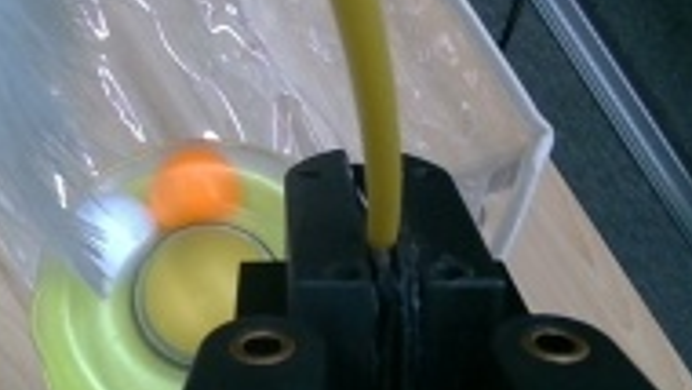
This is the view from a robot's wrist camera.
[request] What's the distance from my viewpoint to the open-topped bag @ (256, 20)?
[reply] 50 cm
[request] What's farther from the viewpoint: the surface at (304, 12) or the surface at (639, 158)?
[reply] the surface at (639, 158)
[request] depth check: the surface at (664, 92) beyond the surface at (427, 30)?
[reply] yep
